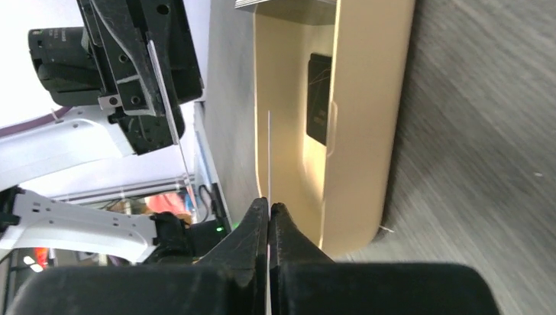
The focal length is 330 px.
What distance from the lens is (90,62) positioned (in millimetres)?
300

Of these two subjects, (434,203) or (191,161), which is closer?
(434,203)

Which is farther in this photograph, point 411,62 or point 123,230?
point 123,230

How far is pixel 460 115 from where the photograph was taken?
133mm

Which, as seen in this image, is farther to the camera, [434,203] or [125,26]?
[125,26]

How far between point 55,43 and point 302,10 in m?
0.232

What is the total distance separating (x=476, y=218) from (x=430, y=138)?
0.039 m

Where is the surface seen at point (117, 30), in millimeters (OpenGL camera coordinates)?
(-101, 79, -207)

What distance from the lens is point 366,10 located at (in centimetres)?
13.2

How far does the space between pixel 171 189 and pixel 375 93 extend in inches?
32.19

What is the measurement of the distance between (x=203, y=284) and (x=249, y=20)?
0.352 metres

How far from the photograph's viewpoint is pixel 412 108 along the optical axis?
0.156 meters

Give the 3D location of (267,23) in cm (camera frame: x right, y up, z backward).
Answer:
(-0.7, 8.7, -21.7)

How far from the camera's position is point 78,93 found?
321 mm

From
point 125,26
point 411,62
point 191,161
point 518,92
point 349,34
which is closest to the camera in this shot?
point 518,92

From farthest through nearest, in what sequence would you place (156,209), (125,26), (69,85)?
(156,209)
(69,85)
(125,26)

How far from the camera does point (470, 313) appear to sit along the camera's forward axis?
3.1 centimetres

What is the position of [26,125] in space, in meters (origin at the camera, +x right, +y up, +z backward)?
(-0.265, 0.033, -0.345)

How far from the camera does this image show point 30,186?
2.486 feet

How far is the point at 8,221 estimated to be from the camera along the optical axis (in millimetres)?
390

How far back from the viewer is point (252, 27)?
343mm

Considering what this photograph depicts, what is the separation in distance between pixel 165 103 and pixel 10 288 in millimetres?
5071

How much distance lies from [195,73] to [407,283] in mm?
254
